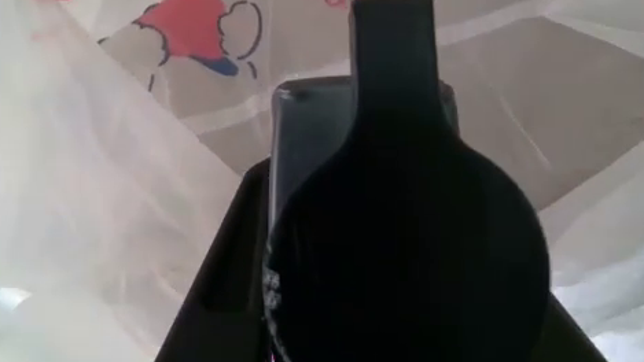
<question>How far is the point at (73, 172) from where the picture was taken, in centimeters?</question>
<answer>About 14.2 cm.</answer>
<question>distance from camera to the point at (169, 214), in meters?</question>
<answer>That's 0.175 m.</answer>
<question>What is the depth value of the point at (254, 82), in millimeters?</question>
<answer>I'd say 210 mm.</answer>
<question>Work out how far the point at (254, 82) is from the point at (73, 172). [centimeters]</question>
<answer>Roughly 9.4 cm in a straight line.</answer>
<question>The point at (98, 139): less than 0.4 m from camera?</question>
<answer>yep</answer>
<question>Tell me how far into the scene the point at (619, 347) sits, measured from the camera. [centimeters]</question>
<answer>13.1 cm.</answer>
